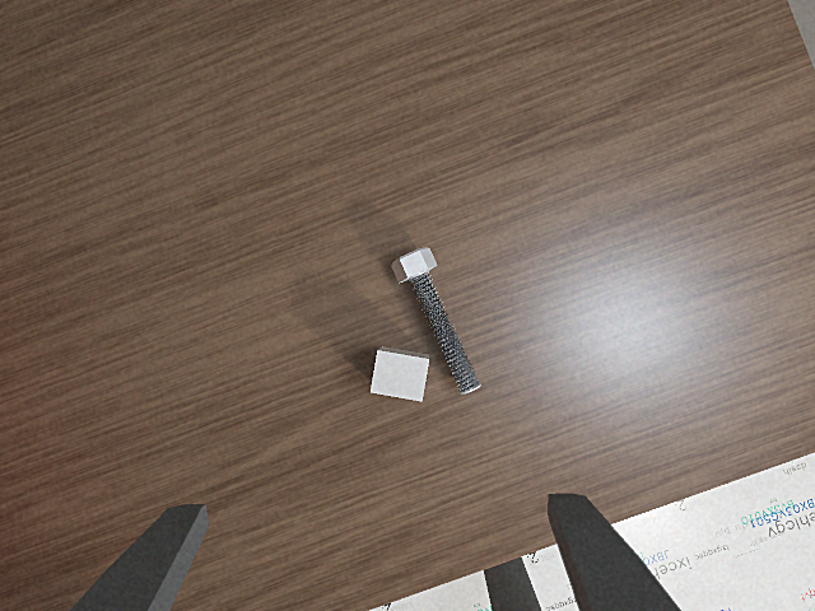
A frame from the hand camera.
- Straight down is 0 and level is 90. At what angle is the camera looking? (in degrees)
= 2
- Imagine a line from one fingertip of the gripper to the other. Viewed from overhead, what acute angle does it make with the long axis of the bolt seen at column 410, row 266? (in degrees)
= 67
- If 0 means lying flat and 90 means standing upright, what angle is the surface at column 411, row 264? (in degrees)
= 0
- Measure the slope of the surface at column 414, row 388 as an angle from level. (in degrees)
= 0
